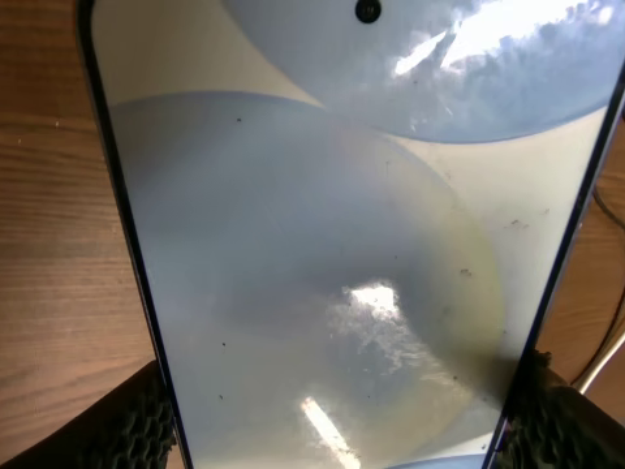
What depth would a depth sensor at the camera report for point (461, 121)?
0.065 m
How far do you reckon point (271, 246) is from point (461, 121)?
0.038 m
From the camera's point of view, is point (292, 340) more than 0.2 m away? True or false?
false
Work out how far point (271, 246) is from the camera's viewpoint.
0.076 m
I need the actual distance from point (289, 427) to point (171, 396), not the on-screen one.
0.027 m
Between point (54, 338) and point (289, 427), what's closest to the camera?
point (289, 427)
